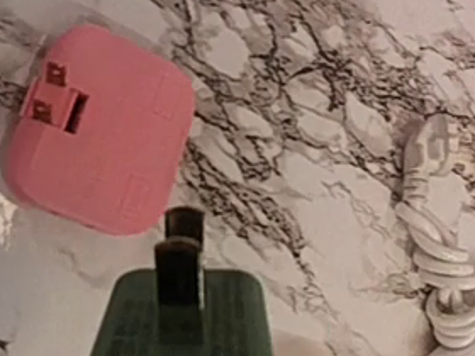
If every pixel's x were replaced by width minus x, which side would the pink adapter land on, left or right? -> right
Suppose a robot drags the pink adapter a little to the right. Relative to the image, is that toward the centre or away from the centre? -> toward the centre
